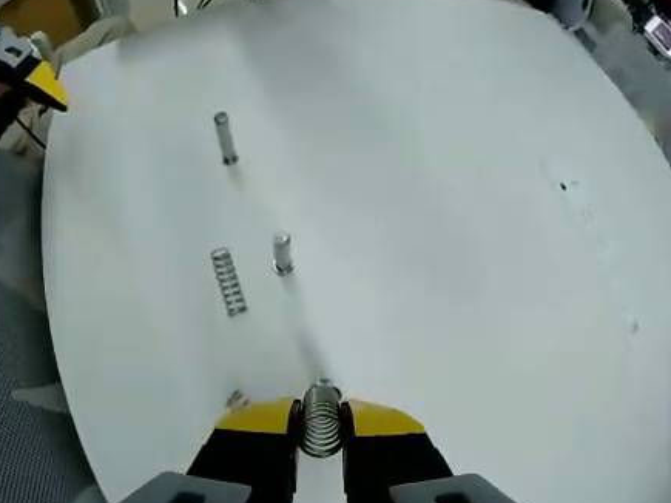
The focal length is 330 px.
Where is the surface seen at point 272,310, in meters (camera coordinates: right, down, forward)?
(-0.048, 0.045, 0.243)

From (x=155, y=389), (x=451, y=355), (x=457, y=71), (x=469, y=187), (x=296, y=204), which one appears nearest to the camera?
(x=155, y=389)

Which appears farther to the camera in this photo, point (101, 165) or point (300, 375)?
point (101, 165)

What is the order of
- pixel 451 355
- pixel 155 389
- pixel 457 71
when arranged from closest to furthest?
pixel 155 389, pixel 451 355, pixel 457 71

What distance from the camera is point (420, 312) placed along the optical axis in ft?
0.847

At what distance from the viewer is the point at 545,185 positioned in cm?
33.6

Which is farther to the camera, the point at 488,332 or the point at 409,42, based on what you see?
the point at 409,42

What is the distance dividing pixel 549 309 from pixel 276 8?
0.546 metres

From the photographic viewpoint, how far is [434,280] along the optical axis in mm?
271

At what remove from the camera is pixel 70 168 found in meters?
0.263

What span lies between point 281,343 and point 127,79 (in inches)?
14.93

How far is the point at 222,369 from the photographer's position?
0.222 meters

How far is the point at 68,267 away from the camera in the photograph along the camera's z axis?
22.8cm

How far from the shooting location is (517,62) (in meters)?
0.444

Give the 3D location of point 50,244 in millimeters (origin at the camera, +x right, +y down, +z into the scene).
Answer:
(-280, -9, 232)

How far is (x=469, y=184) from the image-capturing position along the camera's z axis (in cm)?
31.5

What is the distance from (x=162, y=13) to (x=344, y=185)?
2248mm

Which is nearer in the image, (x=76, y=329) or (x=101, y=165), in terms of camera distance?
(x=76, y=329)

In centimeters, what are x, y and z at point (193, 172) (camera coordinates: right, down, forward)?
(-13.1, -7.5, 27.8)

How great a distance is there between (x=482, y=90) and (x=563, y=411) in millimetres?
407

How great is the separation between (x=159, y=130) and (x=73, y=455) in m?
0.331

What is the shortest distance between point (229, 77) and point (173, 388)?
0.329 metres

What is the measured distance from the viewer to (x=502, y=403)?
0.782ft
